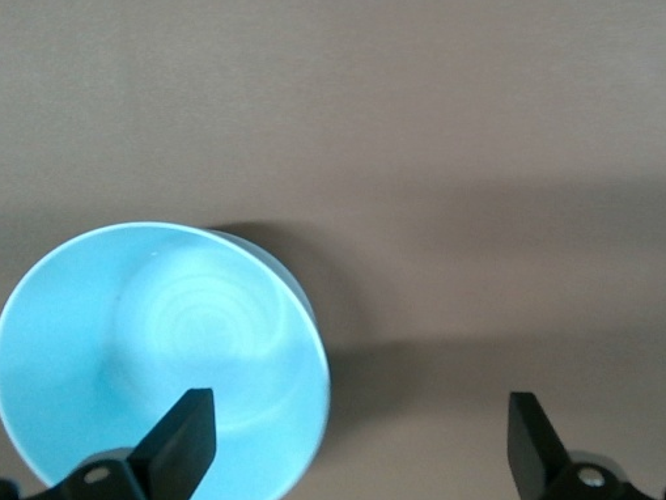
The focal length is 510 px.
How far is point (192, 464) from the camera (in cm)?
13.3
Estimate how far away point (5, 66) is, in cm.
20.6
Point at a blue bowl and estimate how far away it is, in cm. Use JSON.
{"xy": [141, 312], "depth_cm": 21.9}
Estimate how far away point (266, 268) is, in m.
0.176
